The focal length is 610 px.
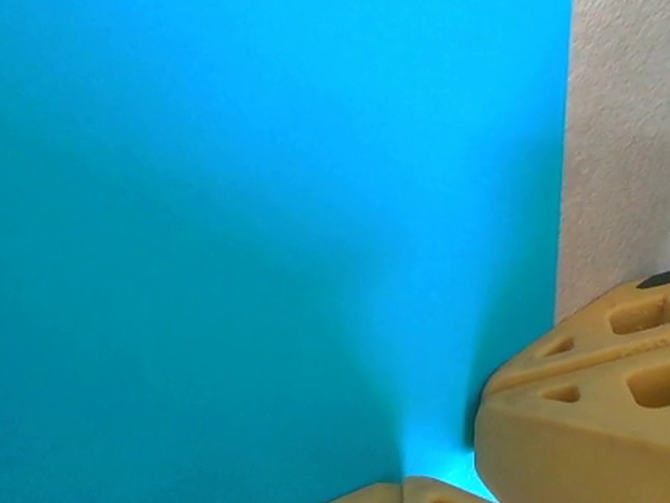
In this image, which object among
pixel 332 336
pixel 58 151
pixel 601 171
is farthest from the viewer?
pixel 601 171

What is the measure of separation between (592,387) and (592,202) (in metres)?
0.03

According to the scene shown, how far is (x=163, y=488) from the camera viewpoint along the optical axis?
2.52 inches

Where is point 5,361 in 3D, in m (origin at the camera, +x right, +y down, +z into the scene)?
(-0.027, 0.009, 0.052)

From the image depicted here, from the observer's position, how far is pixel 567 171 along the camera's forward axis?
9.0 centimetres

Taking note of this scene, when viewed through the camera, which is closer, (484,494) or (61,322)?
(61,322)

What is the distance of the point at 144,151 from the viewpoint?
5.4 centimetres

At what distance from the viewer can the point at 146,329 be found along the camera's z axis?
58 mm

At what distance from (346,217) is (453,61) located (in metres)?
0.02

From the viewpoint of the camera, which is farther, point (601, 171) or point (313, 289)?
point (601, 171)

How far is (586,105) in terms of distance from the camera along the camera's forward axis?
3.48 inches

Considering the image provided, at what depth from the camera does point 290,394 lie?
0.07 metres

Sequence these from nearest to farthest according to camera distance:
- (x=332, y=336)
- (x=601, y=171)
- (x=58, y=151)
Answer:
(x=58, y=151)
(x=332, y=336)
(x=601, y=171)

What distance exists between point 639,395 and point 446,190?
0.133 feet

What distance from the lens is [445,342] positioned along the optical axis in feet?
0.28

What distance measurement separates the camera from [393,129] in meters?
0.07

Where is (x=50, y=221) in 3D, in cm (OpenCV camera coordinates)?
(-2.3, -0.2, 5.1)

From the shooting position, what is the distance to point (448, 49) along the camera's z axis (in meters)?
0.07

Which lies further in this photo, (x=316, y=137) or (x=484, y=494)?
(x=484, y=494)

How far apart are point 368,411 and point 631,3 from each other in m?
0.07

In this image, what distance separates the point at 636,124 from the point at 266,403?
0.07 meters

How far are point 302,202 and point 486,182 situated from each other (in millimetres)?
29

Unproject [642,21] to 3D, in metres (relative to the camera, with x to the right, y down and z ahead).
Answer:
(0.046, -0.035, 0.089)
